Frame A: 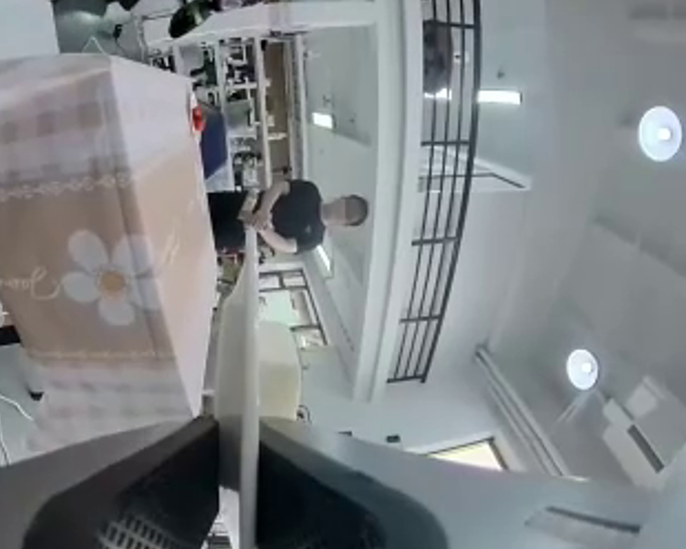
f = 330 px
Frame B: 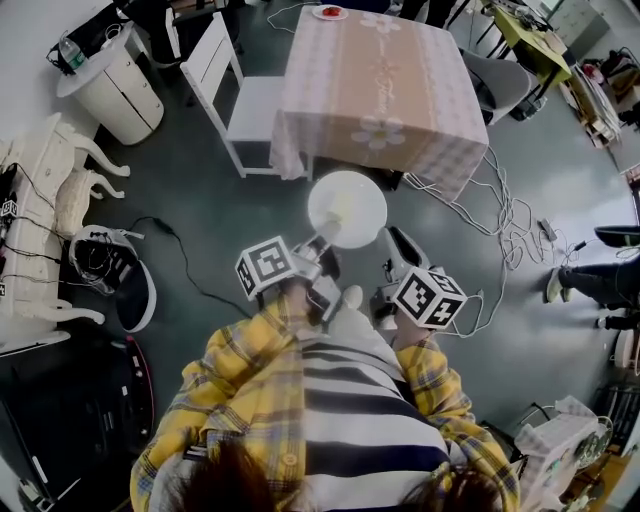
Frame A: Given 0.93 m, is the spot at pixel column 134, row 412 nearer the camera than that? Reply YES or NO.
YES
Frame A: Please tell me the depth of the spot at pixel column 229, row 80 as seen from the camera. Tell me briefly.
Roughly 2.97 m.
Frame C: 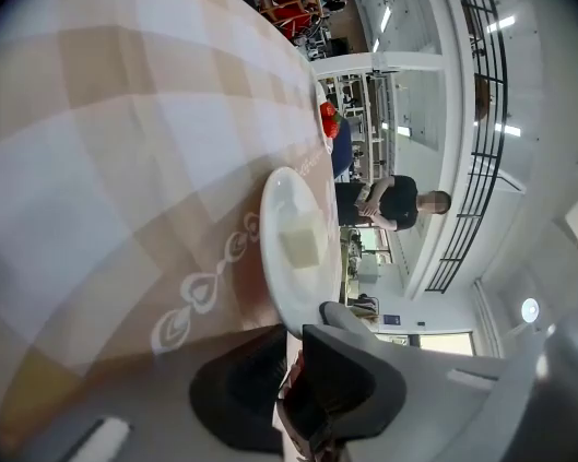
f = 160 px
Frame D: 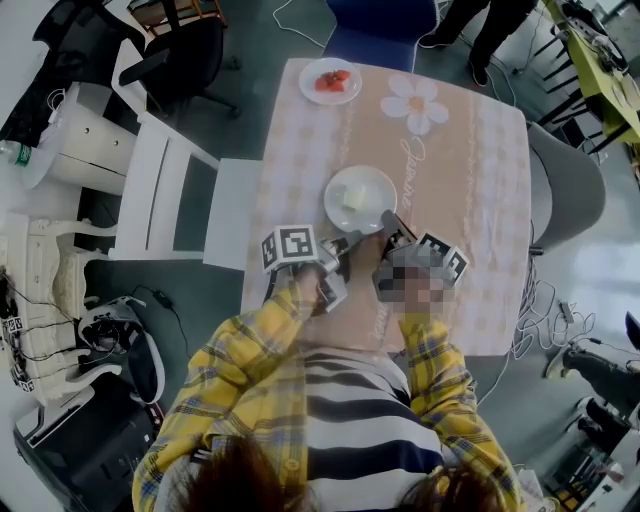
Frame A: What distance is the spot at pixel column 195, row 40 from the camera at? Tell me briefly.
Somewhere near 2.48 m.
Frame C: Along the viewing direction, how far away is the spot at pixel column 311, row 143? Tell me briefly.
0.23 m from the camera.
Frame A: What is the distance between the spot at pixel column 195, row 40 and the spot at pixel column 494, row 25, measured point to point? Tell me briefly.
Close to 3.47 m.
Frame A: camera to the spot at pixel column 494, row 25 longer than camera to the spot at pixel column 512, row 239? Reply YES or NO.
NO
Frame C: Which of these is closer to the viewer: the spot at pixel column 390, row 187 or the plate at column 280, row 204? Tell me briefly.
Pretty sure it's the plate at column 280, row 204.
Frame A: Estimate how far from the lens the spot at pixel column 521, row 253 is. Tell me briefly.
Estimated at 4.78 m.
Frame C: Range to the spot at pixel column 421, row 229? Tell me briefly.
Around 2.86 m.
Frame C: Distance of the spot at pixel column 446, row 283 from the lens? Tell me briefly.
Approximately 3.16 m.
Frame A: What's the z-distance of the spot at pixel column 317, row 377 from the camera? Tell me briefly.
5.17 m, roughly.
